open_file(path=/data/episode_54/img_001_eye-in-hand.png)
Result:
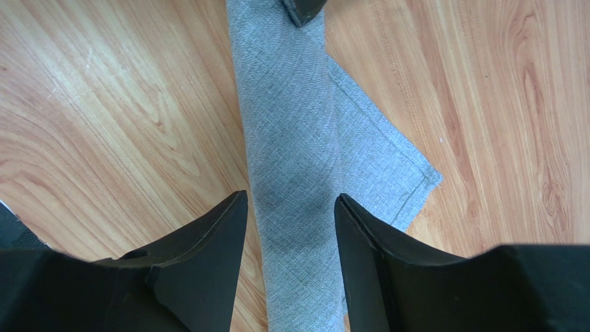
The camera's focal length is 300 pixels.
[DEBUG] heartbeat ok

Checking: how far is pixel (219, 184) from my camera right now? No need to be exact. around 7 in
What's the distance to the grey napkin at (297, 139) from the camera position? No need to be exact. around 6 in
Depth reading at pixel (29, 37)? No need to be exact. around 5 in
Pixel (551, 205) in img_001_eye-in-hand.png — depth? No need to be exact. around 12 in
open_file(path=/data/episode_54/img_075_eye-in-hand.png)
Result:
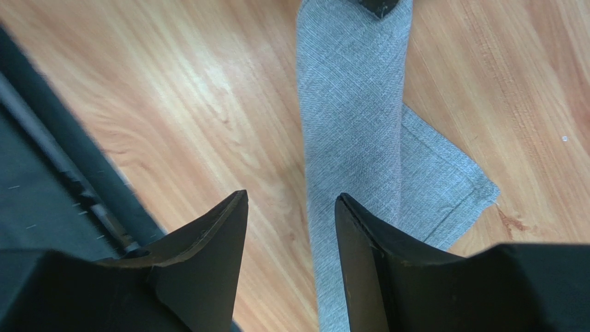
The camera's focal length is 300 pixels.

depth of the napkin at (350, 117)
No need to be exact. around 6 in
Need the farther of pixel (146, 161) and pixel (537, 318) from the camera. pixel (146, 161)
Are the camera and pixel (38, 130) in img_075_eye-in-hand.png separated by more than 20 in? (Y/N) N
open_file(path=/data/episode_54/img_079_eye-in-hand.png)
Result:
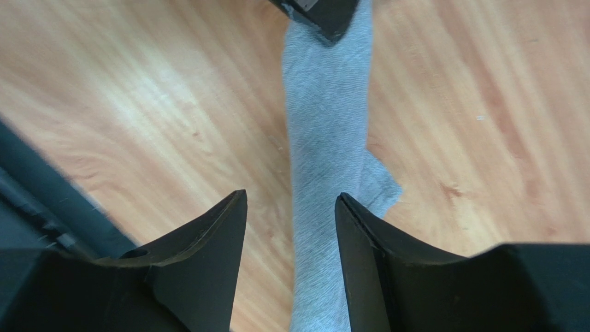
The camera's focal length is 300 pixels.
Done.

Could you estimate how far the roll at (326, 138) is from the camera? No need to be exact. around 7 in
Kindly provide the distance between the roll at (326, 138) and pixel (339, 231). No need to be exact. around 2 in
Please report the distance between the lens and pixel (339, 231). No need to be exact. around 5 in
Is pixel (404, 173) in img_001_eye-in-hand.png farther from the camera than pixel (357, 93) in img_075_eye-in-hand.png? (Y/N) Y
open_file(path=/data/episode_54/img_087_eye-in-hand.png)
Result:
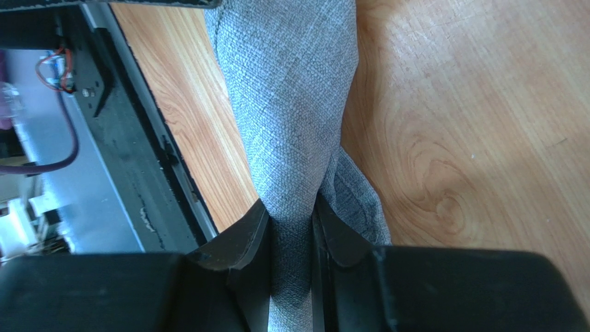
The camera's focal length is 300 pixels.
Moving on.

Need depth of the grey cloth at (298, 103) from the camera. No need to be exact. around 4 in
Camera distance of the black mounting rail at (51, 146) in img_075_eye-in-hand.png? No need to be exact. around 8 in
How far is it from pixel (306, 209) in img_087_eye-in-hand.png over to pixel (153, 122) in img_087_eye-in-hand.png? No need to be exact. around 8 in
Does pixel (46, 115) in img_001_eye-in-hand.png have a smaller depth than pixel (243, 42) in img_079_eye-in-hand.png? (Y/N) Y
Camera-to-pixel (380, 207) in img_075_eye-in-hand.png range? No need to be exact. around 6 in
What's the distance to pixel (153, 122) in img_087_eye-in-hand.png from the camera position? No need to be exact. around 10 in
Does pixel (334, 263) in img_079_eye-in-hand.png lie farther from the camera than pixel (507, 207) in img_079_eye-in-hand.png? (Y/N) N
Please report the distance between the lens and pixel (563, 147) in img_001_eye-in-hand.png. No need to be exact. around 12 in
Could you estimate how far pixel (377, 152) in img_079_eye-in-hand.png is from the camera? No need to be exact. around 8 in
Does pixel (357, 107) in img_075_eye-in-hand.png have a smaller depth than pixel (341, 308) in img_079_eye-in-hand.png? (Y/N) Y
